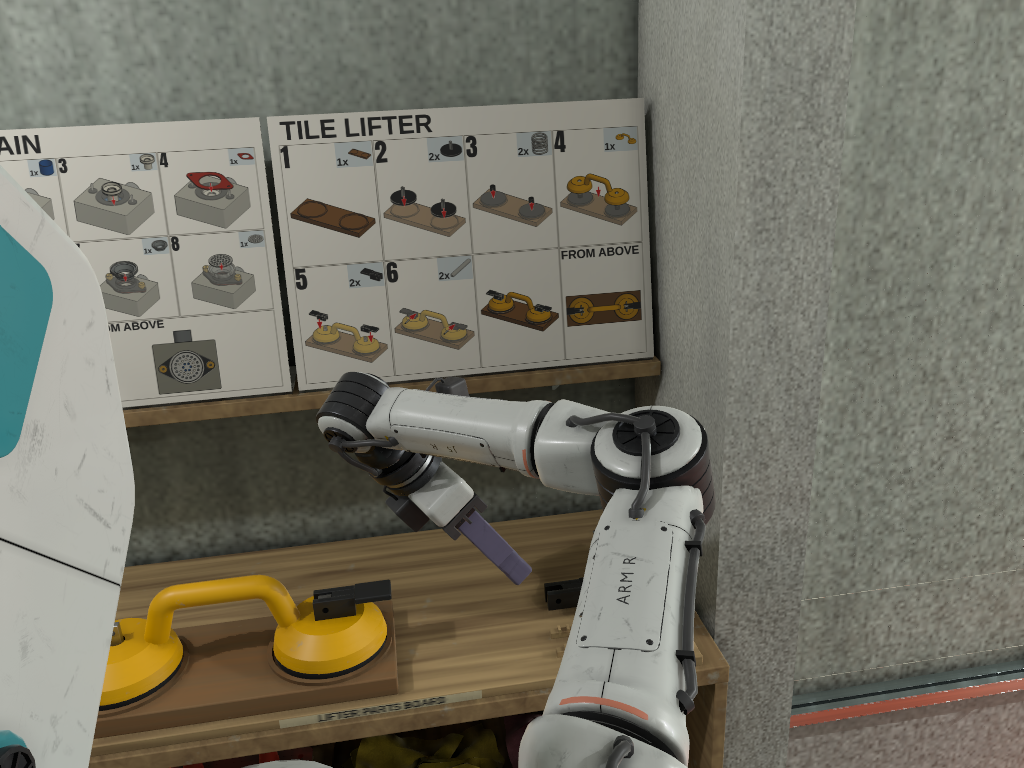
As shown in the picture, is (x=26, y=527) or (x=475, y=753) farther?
(x=475, y=753)

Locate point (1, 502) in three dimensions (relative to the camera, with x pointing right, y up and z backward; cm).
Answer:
(-16.6, -3.8, -27.5)

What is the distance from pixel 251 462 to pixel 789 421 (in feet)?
2.184

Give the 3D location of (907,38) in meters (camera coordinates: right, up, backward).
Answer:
(0.491, 0.429, -1.052)

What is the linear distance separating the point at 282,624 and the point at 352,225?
0.433 meters

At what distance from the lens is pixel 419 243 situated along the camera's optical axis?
0.957 metres

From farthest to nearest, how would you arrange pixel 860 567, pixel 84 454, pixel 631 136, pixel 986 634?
pixel 986 634 > pixel 860 567 > pixel 631 136 > pixel 84 454

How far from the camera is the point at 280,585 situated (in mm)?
863

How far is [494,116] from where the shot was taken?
0.946 meters

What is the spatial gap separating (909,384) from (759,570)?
47.7 cm

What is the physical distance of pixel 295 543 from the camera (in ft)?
3.763

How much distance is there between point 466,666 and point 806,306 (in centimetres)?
50.4

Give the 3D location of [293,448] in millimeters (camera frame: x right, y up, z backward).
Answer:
(-284, -84, -1100)

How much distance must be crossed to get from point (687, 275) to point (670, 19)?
26.8cm

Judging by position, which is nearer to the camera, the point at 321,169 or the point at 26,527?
the point at 26,527

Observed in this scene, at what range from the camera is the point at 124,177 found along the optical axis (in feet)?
2.944

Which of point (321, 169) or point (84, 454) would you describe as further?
point (321, 169)

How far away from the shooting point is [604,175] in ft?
3.205

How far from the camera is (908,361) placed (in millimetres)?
1210

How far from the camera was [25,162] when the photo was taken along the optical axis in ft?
2.888

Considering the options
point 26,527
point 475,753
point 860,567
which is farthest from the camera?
point 860,567

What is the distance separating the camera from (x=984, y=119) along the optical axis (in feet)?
3.625

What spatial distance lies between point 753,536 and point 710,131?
1.376ft
